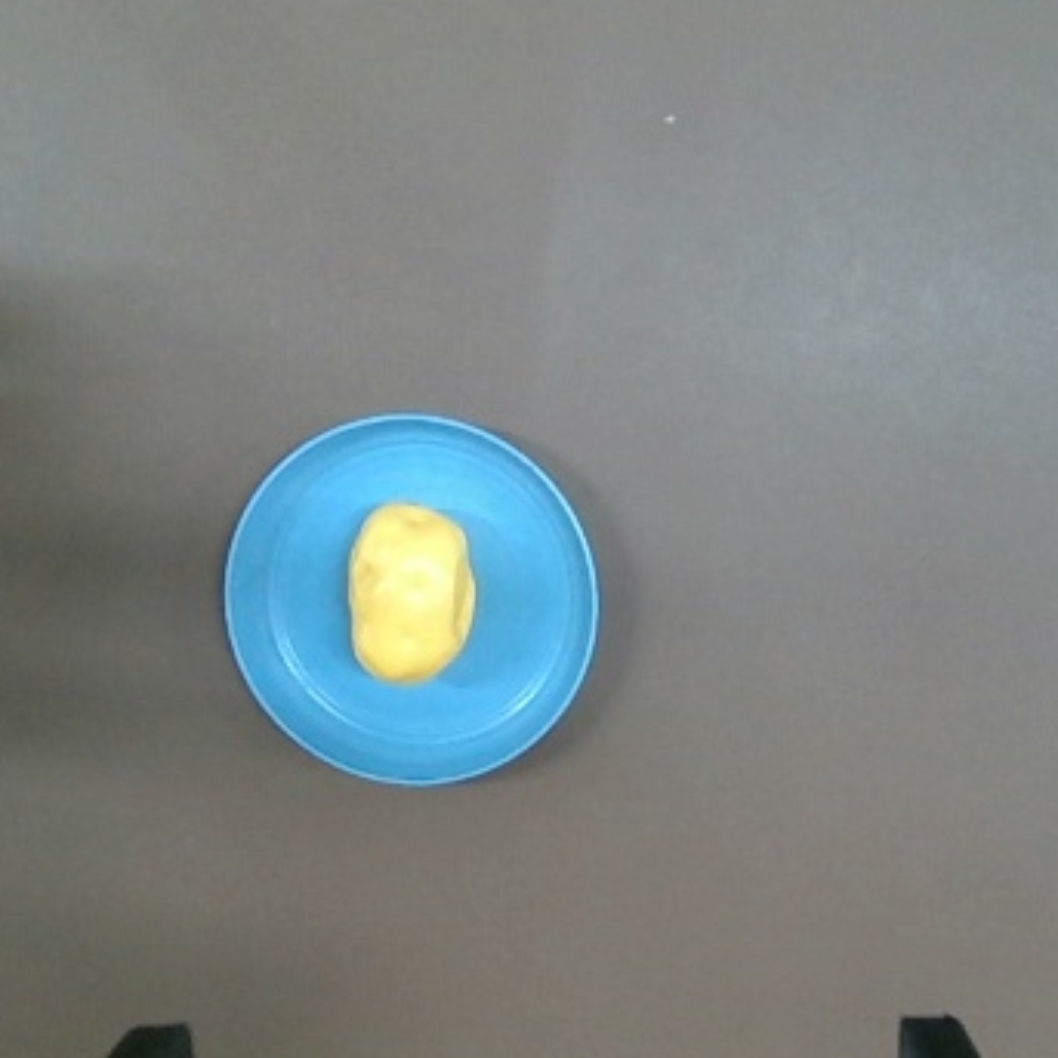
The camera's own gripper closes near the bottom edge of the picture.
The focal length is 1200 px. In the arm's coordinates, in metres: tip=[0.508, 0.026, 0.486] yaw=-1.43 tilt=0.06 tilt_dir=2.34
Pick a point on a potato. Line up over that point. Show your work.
Potato: at (411, 590)
Where the gripper would land: (642, 580)
Gap right in the image ~ -0.113 m
Gap up in the image ~ 0.004 m
Image right, in the arm's axes = (cos(yaw), sin(yaw)) = (cos(-1.43), sin(-1.43)) = (0.140, -0.990)
Image up, in the arm's axes = (-sin(yaw), cos(yaw)) = (0.990, 0.140)
Move = gap right * image right + gap up * image up = -0.113 * (0.140, -0.990) + 0.004 * (0.990, 0.140) = (-0.012, 0.112) m
New position = tip + move = (0.508, 0.026) + (-0.012, 0.112) = (0.496, 0.138) m
Length of the move = sqrt((-0.012)**2 + 0.112**2) = 0.113 m
Already lined up (within 0.02 m)? 0.113 >= 0.02, so no
